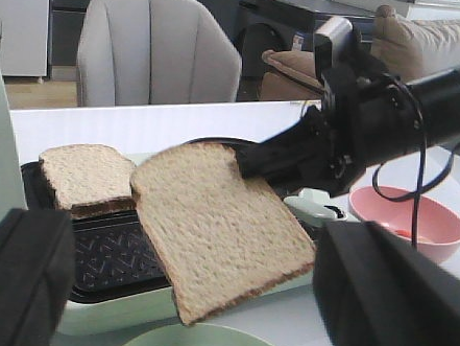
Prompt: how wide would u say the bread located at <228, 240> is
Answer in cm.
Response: About 9.8cm across.

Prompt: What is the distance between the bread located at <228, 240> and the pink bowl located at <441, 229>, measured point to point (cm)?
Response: roughly 40.8cm

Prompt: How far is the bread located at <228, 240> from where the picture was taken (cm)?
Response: Approximately 34.1cm.

